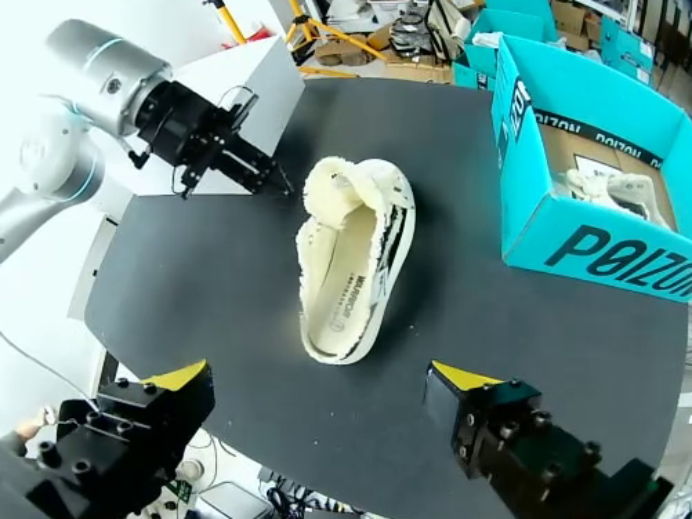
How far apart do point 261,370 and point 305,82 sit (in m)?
0.575

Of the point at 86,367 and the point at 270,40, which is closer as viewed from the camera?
the point at 270,40

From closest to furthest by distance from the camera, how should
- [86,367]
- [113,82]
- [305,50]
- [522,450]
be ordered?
1. [522,450]
2. [113,82]
3. [86,367]
4. [305,50]

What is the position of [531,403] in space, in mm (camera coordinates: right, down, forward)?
(58, 44, 68)

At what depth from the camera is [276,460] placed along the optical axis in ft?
0.968

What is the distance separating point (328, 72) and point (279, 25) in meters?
0.722

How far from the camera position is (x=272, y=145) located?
479 mm

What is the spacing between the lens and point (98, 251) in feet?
2.705

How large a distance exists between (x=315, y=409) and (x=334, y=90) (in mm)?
560

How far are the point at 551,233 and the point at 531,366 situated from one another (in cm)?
15.4

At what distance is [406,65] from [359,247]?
1688 millimetres

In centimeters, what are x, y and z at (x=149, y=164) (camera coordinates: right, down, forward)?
(-34.2, -17.2, 40.9)

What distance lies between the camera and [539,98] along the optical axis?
335 mm

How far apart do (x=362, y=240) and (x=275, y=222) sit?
15.0cm

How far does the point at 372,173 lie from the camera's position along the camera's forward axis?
1.138 feet

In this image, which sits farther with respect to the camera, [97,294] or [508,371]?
[97,294]

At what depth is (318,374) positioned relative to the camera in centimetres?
32.8

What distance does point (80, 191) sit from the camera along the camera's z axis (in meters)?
0.252

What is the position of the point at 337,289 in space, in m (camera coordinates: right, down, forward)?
(-0.009, 0.034, 0.333)

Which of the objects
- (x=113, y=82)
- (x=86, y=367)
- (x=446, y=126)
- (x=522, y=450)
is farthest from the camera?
(x=86, y=367)

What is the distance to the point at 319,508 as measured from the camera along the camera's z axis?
2.436 feet

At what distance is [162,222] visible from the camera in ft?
1.635
